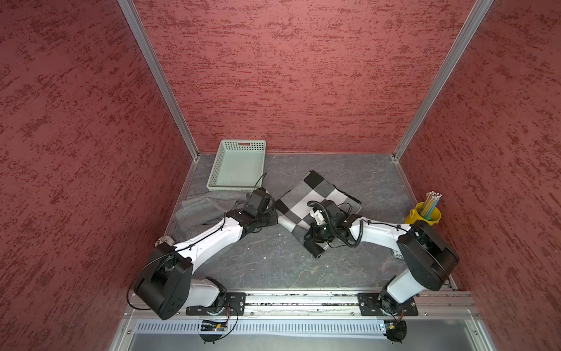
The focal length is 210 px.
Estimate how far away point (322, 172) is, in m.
1.163
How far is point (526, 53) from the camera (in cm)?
59.9
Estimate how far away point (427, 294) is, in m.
0.790
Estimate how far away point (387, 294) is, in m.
0.656
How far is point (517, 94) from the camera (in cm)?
62.0
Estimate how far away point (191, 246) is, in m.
0.476
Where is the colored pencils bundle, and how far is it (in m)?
(431, 199), 0.848 m
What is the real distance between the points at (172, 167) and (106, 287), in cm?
53.9
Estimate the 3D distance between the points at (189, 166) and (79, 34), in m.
0.737
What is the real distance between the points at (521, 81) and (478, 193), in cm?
36.1
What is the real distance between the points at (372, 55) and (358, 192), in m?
0.610
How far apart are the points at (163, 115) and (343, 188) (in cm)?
92.3
